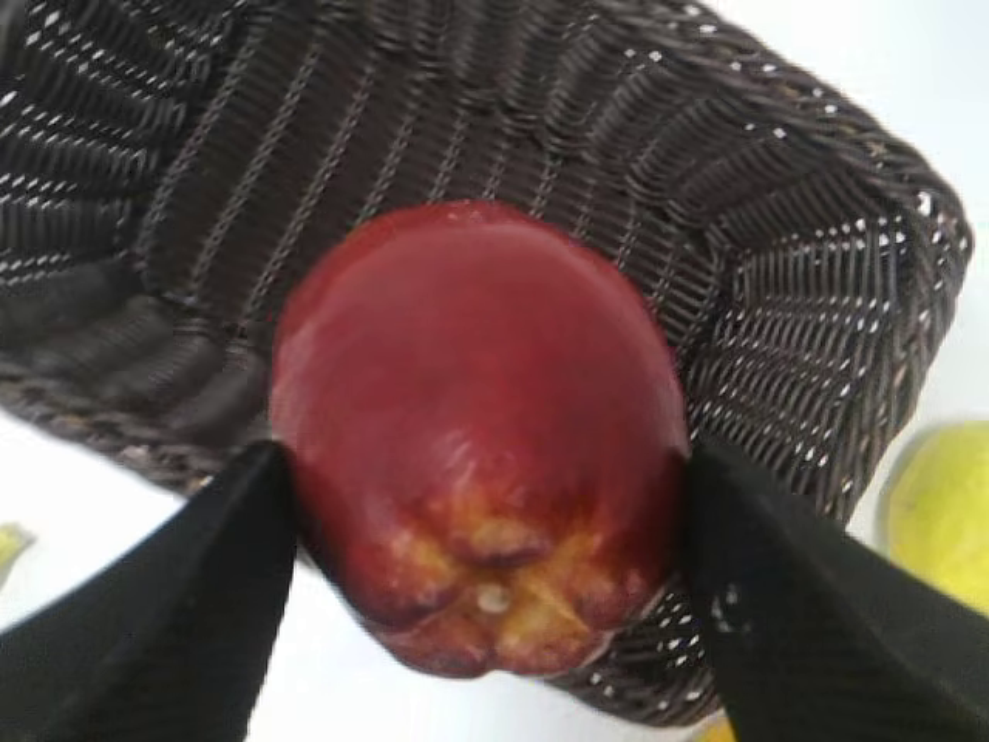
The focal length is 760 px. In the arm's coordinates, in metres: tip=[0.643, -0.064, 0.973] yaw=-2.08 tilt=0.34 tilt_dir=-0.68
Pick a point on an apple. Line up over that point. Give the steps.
Apple: at (479, 418)
Going straight down, the gripper lands at: (490, 502)
Error right in the picture ≈ -0.003 m
Error up in the picture ≈ 0.018 m
Picture right, in the arm's axes = (cos(yaw), sin(yaw)) = (cos(-2.08), sin(-2.08)) = (-0.487, -0.873)
Picture up, in the arm's axes = (-sin(yaw), cos(yaw)) = (0.873, -0.487)
Move = error right * picture right + error up * picture up = -0.003 * (-0.487, -0.873) + 0.018 * (0.873, -0.487) = (0.017, -0.006) m
Target = tip + move = (0.643, -0.064) + (0.017, -0.006) = (0.660, -0.070) m
Distance to move = sqrt(0.017^2 + (-0.006)^2) = 0.018 m
Lined up to begin with (within 0.02 m)? 0.018 < 0.02, so yes
